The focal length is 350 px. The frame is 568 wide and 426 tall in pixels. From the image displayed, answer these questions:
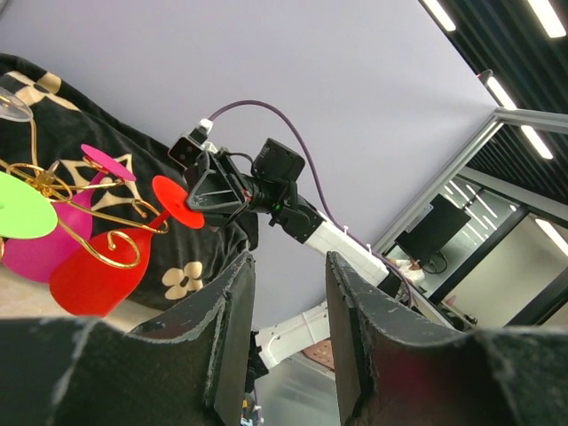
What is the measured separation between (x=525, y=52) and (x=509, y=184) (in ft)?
8.597

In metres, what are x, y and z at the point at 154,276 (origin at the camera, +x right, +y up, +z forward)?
(-0.273, -0.128, 0.705)

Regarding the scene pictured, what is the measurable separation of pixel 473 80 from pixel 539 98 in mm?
2528

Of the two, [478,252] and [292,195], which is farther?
[478,252]

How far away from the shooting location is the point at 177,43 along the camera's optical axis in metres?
0.716

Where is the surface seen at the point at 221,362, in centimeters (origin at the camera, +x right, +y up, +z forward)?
(-1.6, -3.4, 8.0)

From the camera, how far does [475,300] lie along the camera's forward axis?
4.124 meters

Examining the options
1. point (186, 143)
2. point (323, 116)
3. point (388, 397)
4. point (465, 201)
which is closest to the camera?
point (388, 397)

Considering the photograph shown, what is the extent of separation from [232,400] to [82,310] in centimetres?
36.2

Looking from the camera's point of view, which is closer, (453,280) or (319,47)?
(319,47)

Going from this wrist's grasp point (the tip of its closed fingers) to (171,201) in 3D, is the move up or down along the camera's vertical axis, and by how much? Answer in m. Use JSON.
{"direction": "up", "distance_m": 0.032}

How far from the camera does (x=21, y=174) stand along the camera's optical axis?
1.053 ft

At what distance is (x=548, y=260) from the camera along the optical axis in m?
3.823

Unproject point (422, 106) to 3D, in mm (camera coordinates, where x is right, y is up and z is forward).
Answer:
(345, 276, 885)

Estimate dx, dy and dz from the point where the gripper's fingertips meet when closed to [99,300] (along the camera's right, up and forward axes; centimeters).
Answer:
(-21.3, -7.8, 23.7)

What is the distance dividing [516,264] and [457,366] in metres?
4.790

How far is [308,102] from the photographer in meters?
0.821

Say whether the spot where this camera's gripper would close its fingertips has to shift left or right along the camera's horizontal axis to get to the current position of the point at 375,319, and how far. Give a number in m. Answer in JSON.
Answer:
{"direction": "right", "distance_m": 0.018}

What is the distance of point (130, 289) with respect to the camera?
40.3cm

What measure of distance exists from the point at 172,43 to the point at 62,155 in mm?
316

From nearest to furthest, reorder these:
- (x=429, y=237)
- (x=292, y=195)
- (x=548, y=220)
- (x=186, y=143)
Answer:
(x=186, y=143) → (x=292, y=195) → (x=429, y=237) → (x=548, y=220)

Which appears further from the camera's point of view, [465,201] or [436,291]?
[465,201]

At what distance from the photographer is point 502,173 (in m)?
4.642

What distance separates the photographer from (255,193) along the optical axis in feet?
1.708

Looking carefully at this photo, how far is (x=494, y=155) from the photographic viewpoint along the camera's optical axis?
14.392 ft

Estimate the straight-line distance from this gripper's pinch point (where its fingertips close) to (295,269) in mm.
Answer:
865

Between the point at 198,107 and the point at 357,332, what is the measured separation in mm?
777
